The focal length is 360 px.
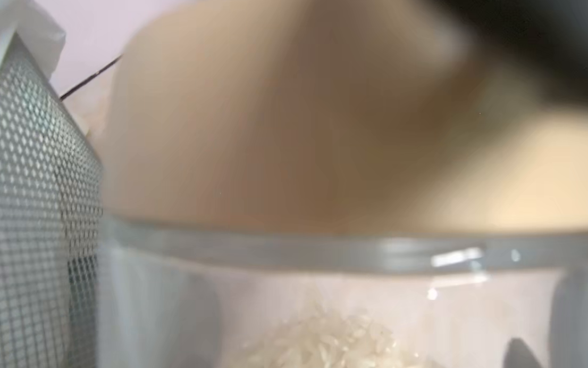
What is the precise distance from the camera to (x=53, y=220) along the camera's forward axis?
0.160 m

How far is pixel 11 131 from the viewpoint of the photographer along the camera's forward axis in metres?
0.137

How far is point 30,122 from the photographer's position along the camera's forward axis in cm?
14.6

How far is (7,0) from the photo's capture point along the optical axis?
0.133 metres

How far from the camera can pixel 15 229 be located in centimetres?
13.9

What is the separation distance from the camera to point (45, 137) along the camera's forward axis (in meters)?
0.155

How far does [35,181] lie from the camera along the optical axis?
0.149 m

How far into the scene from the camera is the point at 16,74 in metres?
0.140

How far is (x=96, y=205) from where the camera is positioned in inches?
7.62
